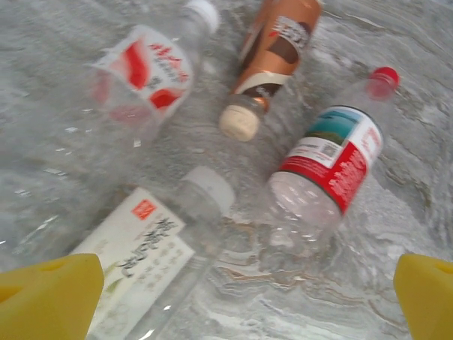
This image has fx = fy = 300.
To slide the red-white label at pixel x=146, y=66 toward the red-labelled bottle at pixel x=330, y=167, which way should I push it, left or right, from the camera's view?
right
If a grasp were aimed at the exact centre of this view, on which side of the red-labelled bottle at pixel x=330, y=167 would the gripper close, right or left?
left
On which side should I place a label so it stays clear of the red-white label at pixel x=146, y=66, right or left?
right
